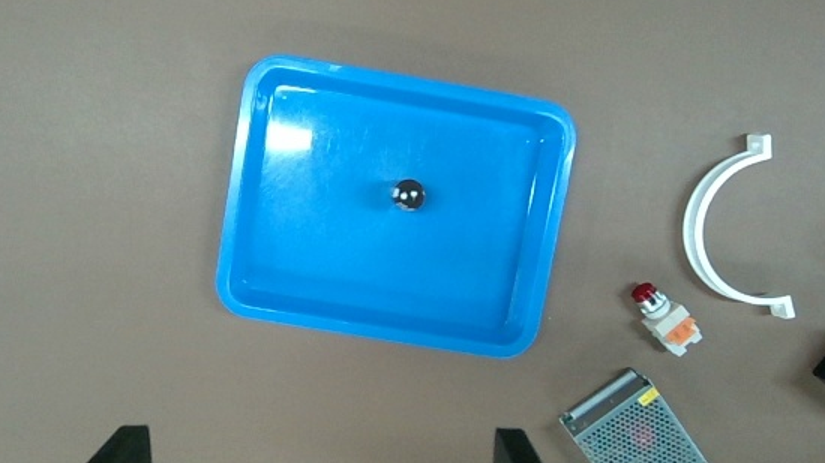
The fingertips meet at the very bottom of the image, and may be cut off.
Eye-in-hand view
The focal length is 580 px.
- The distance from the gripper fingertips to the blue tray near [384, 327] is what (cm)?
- about 43.4 centimetres
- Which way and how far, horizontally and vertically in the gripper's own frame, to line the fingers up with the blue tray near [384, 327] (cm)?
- 3.6 centimetres to the right, then 6.3 centimetres down
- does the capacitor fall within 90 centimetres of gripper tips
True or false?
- true
